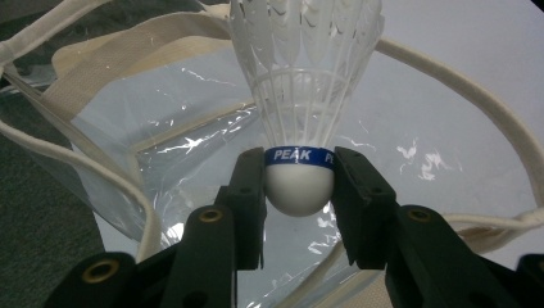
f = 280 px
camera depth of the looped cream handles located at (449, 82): 0.144 metres
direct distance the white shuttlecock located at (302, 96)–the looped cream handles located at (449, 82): 0.099 metres
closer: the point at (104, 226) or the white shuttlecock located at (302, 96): The white shuttlecock located at (302, 96)
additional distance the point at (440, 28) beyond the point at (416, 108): 0.071 metres
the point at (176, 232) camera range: 0.287 metres
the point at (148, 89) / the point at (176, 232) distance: 0.182 metres
